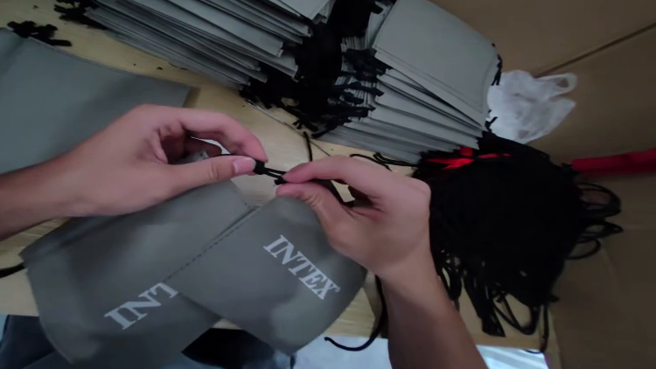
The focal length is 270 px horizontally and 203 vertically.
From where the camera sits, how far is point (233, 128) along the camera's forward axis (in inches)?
6.70

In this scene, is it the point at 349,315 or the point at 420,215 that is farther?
the point at 349,315

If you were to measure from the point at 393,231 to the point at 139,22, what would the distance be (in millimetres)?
311

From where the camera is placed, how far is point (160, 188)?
0.438 ft

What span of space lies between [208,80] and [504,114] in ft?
1.647

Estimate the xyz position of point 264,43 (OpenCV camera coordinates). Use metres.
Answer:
(-0.053, -0.162, 0.216)

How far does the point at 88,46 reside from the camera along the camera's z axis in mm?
225

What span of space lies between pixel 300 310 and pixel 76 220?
0.696 ft

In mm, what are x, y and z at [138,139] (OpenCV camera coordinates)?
(-104, -32, 130)

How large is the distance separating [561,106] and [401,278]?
0.504m

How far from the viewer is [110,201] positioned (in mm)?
124

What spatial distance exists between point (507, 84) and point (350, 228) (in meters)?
0.464

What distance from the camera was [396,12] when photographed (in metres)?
0.337

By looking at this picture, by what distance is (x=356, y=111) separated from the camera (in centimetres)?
31.3

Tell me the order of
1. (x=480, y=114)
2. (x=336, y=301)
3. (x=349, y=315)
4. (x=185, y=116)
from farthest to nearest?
(x=480, y=114), (x=349, y=315), (x=336, y=301), (x=185, y=116)

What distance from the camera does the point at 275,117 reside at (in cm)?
32.3

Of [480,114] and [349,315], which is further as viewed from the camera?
[480,114]

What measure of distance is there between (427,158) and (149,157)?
1.233 feet

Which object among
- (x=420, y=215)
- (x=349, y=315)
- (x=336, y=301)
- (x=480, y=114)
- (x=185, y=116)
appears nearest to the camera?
(x=185, y=116)

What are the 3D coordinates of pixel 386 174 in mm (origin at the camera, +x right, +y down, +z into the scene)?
(33, -9, 176)

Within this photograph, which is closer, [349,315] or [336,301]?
[336,301]

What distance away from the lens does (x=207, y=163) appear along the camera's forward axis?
159mm

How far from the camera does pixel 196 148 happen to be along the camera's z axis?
189 mm
